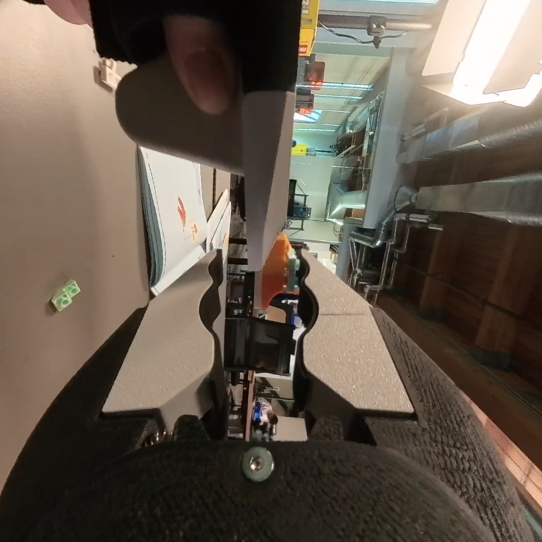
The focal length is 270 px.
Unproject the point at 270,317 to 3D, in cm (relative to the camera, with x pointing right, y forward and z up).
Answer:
(-1.9, 283.8, -49.7)

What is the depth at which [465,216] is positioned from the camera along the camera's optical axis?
12.594 feet

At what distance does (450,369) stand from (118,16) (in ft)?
12.742

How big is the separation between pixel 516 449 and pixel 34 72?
150.82 inches

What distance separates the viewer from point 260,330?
2172 mm

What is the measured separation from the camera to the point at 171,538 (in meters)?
0.040

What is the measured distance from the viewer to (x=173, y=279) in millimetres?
296

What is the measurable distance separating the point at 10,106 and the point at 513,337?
4.065m

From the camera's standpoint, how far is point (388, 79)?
4.706 meters

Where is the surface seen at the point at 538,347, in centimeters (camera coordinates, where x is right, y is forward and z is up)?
(262.4, 277.7, -76.0)

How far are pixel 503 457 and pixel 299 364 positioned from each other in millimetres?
3915

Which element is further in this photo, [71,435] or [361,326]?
[361,326]

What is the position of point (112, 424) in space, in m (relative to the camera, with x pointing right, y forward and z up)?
(-0.036, 0.058, -0.035)

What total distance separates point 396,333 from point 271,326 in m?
2.108

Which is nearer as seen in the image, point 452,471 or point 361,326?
point 452,471

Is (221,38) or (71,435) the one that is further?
(221,38)

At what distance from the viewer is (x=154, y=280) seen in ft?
0.818

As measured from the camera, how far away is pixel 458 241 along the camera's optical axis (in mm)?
3988

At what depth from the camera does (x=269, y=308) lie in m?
2.832

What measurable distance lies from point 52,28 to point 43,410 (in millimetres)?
190

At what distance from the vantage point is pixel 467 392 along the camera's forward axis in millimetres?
2823
